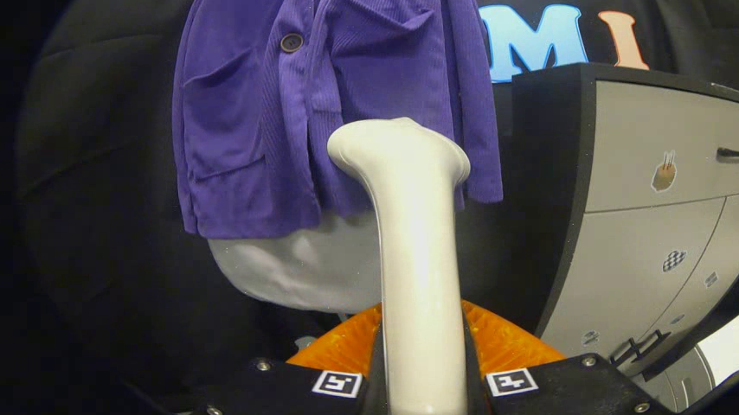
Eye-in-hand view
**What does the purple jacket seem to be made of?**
It seems to be made of ribbed fabric, like corduroy.

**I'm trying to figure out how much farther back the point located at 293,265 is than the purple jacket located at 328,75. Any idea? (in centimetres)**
about 9.7 cm

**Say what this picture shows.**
It shows a cream handheld device, probably a garment steamer, held in front of a purple jacket, with a grey cabinet to the right.

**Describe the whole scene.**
A gripper with orange fingers holds a cream-coloured device, which looks like a garment steamer, up to a purple jacket. The jacket hangs over a pale rounded form in front of black fabric. To the right is a grey cabinet with stickers on it, and part of some colourful lettering shows above.

